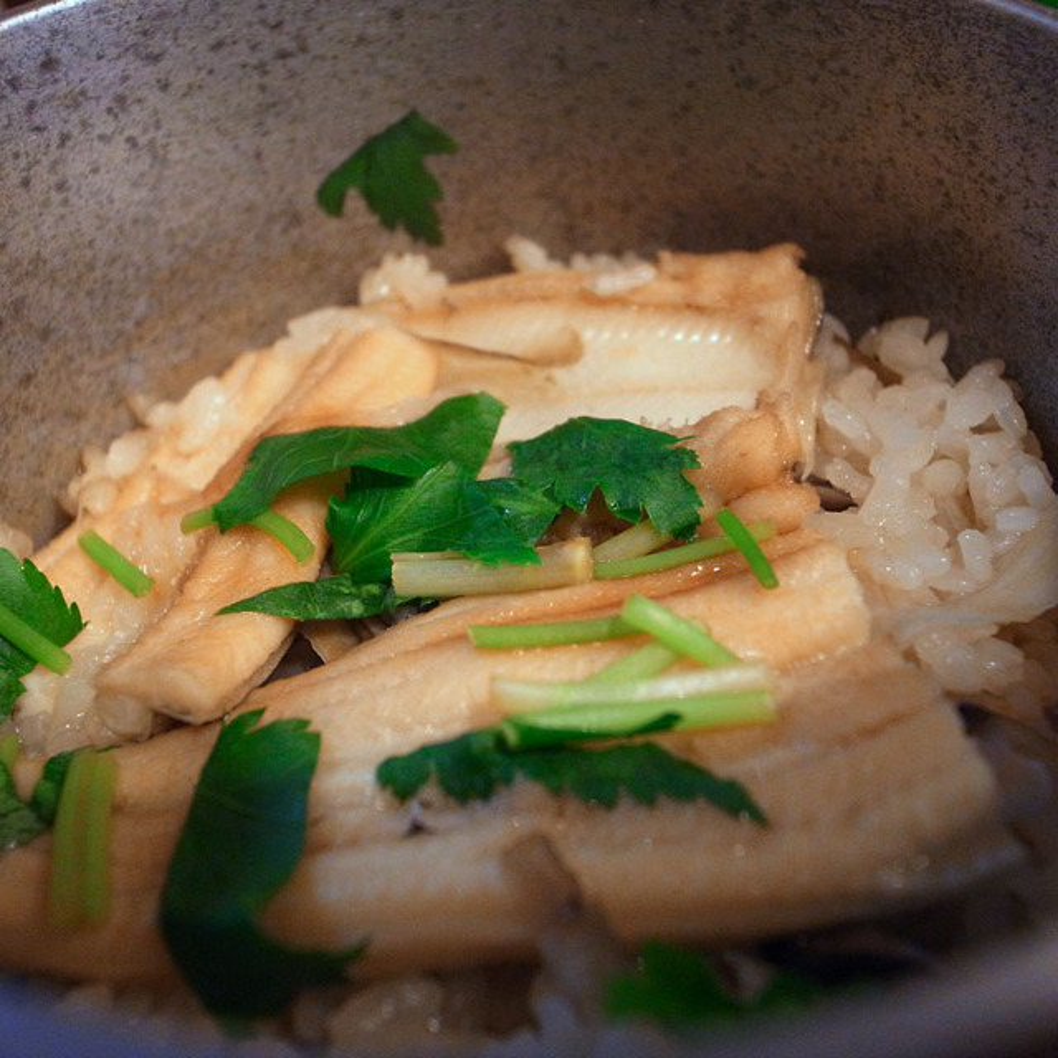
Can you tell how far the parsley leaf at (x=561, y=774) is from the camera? 16.2cm
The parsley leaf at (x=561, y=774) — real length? 3.8cm
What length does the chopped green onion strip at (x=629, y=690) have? 3.0cm
